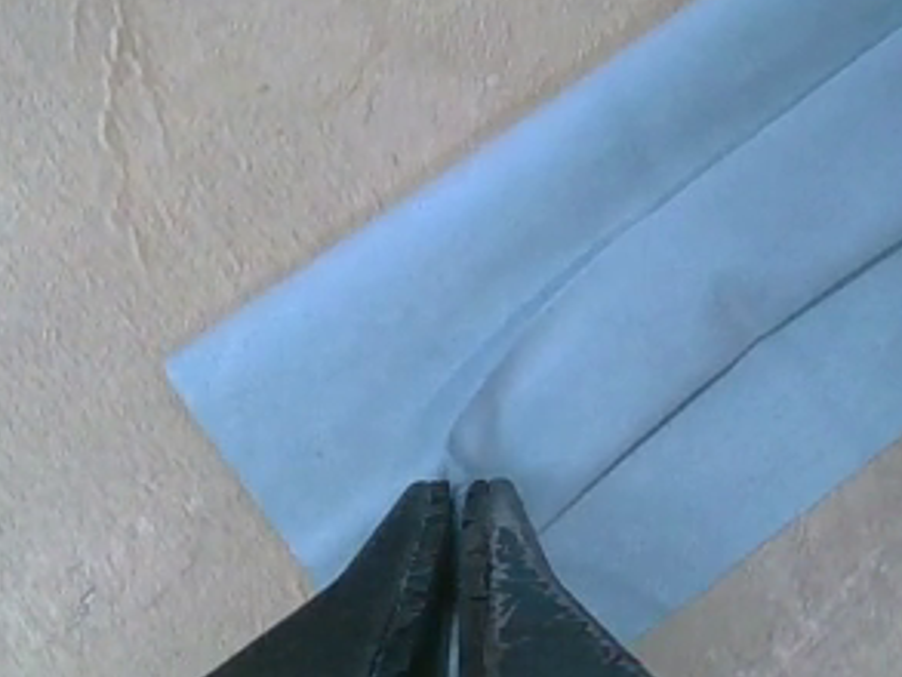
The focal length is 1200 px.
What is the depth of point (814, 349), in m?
0.16
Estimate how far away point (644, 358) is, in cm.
15.9
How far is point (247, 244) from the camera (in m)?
0.15
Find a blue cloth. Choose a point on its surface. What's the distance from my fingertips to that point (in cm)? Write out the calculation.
Where the fingertips would meet: pixel (459, 507), depth: about 14.8 cm
Blue cloth: pixel (758, 330), depth: about 16.0 cm
Ahead = object depth - fingertip depth = 16.0 - 14.8 = 1.2 cm
Right of the fingertips: about 3.9 cm
Down from the fingertips: about -2.2 cm
Total distance = sqrt(ahead^2 + right^2 + down^2) = sqrt(1.2^2 + 3.9^2 + (-2.2)^2) = 4.6 cm
